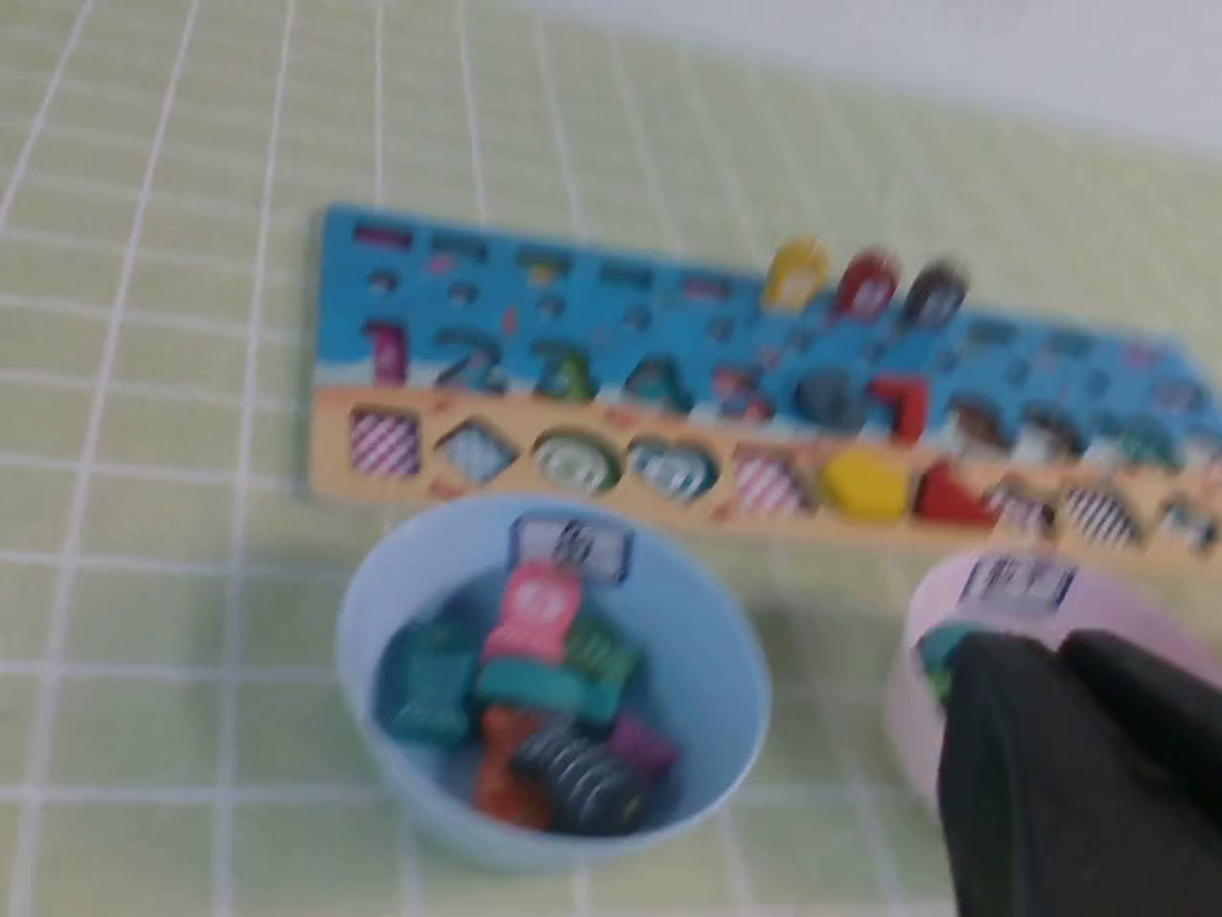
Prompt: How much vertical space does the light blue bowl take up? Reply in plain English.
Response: As it sits, the light blue bowl is 0.046 m tall.

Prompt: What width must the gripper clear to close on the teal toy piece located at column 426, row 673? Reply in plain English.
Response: The teal toy piece located at column 426, row 673 is approximately 0.027 m in width.

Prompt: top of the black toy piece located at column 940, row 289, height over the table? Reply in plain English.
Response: The top of the black toy piece located at column 940, row 289 is 0.034 m above the table.

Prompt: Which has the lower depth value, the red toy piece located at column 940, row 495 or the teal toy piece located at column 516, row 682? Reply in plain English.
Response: Comparing the red toy piece located at column 940, row 495 with the teal toy piece located at column 516, row 682, the nearer to the camera is the teal toy piece.

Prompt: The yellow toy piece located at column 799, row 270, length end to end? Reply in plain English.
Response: The estimate for the length of the yellow toy piece located at column 799, row 270 is 0.035 m.

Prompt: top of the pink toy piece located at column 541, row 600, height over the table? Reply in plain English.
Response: Measured up from the table, the highest point of the pink toy piece located at column 541, row 600 is at 0.028 m.

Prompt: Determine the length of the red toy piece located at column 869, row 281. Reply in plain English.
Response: Judging from the image, the red toy piece located at column 869, row 281 is about 0.035 m long.

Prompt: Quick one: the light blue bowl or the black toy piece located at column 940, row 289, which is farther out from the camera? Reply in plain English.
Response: Between the black toy piece located at column 940, row 289 and the light blue bowl, the greater distance from the camera belongs to the black toy piece.

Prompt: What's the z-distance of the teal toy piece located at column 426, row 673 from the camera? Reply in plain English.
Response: The teal toy piece located at column 426, row 673 sits 0.338 m from the camera.

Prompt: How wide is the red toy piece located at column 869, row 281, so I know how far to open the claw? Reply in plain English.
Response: For the red toy piece located at column 869, row 281, the width is 0.024 m.

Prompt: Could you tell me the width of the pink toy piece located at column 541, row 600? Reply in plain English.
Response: Side to side, the width of the pink toy piece located at column 541, row 600 is about 0.021 m.

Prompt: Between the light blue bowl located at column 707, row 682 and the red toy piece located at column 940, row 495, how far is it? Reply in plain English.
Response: Taking depth into account, the red toy piece located at column 940, row 495 and the light blue bowl located at column 707, row 682 are 0.166 m apart.

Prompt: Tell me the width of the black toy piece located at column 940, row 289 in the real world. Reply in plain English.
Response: A grasp on the black toy piece located at column 940, row 289 requires a jaw opening of about 0.024 m.

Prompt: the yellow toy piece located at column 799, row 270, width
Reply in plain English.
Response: The breadth of the yellow toy piece located at column 799, row 270 is about 0.025 m.

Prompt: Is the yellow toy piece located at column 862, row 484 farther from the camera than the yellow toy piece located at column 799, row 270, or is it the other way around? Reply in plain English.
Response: Of the two, the yellow toy piece located at column 862, row 484 and the yellow toy piece located at column 799, row 270, the farther is the yellow toy piece located at column 799, row 270.

